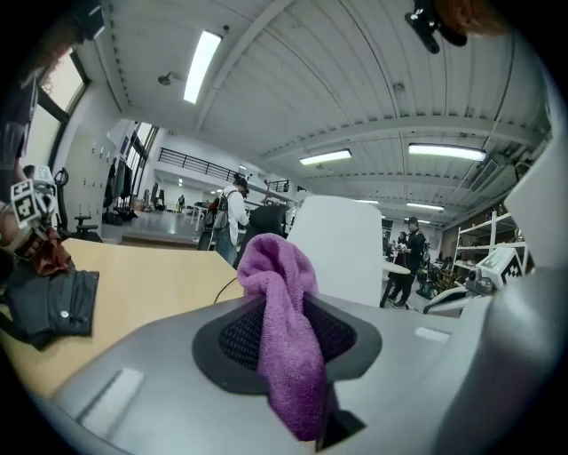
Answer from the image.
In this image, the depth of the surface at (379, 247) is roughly 16.8 cm.
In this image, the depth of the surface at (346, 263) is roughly 15.4 cm.
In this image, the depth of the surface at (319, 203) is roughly 18.4 cm.
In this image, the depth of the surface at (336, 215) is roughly 16.6 cm.
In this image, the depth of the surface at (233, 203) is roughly 143.0 cm.
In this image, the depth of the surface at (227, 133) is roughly 275.4 cm.
